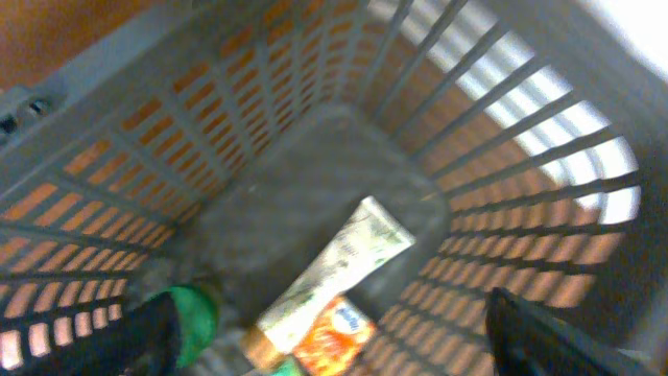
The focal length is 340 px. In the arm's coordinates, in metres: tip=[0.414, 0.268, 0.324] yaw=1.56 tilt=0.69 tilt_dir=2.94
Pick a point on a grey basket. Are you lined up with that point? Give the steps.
Grey basket: pixel (286, 98)
Where the gripper would land if it went straight down: (290, 275)
Offset right in the image ≈ -0.015 m
Offset up in the image ≈ 0.167 m
Image right, in the arm's axes = (cos(yaw), sin(yaw)) = (cos(1.56), sin(1.56)) = (0.011, 1.000)
Image up, in the arm's axes = (-sin(yaw), cos(yaw)) = (-1.000, 0.011)
Move = offset right × image right + offset up × image up = -0.015 × (0.011, 1.000) + 0.167 × (-1.000, 0.011) = (-0.167, -0.013) m
Goal = tip + move = (0.414, 0.268) + (-0.167, -0.013) = (0.247, 0.255) m
Length of the move = √((-0.167)² + (-0.013)²) = 0.168 m
Lined up (within 0.02 m)? 0.168 ≥ 0.02, so no
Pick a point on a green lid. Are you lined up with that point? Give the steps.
Green lid: pixel (195, 307)
Where the gripper would land if it went straight down: (290, 275)
Offset right in the image ≈ -0.084 m
Offset up in the image ≈ -0.025 m
Image right, in the arm's axes = (cos(yaw), sin(yaw)) = (cos(1.56), sin(1.56)) = (0.011, 1.000)
Image up, in the arm's axes = (-sin(yaw), cos(yaw)) = (-1.000, 0.011)
Move = offset right × image right + offset up × image up = -0.084 × (0.011, 1.000) + (-0.025) × (-1.000, 0.011) = (0.024, -0.084) m
Goal = tip + move = (0.414, 0.268) + (0.024, -0.084) = (0.438, 0.184) m
Length of the move = √(0.024² + (-0.084)²) = 0.087 m
Lined up (within 0.02 m)? 0.087 ≥ 0.02, so no
